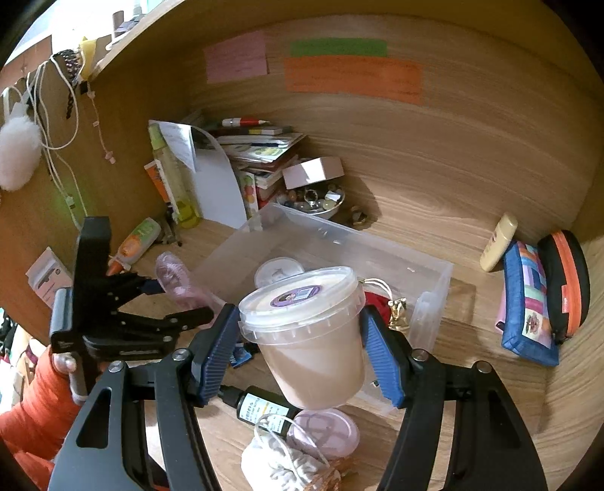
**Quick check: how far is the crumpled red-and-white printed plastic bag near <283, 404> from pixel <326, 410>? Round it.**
This photo doesn't show any crumpled red-and-white printed plastic bag.

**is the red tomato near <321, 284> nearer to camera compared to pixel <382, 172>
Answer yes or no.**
No red tomato in view, so I can't say.

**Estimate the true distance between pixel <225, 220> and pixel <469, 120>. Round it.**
17 inches

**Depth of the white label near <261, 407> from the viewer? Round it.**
7 inches

